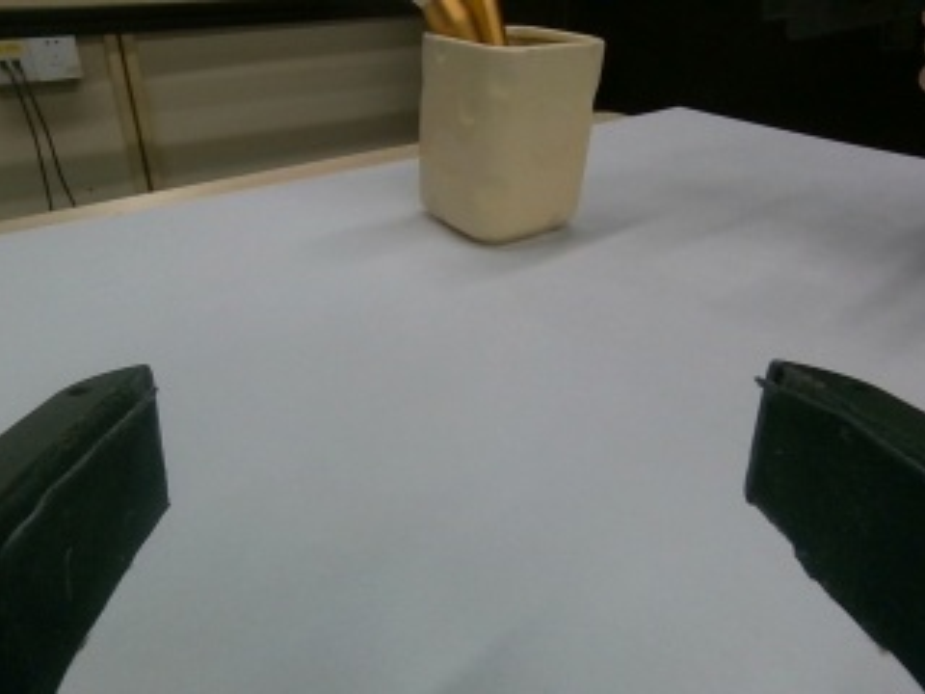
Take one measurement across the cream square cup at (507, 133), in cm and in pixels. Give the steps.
True span ≈ 9.7 cm
Endpoints: (419, 130), (587, 137)
Apparent span = √((587 − 419)² + (137 − 130)²) = 168 px
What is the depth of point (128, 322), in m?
0.299
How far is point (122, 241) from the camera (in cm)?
37.3
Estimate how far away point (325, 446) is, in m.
0.230
